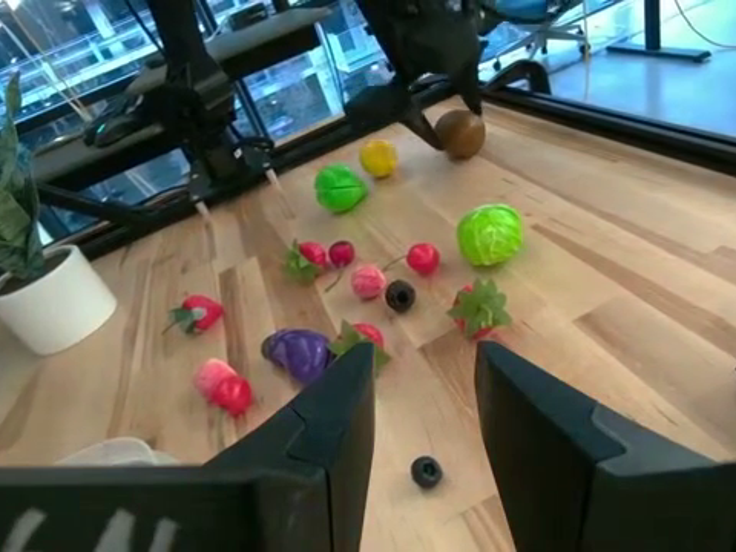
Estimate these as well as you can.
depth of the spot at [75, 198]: 668 millimetres
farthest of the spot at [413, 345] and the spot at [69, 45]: The spot at [69, 45]
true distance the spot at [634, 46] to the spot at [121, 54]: 3191 millimetres
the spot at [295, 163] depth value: 737 millimetres
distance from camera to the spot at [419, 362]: 323 millimetres
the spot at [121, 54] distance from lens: 3208 millimetres
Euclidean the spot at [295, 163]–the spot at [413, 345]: 472 millimetres
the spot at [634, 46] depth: 2984 millimetres
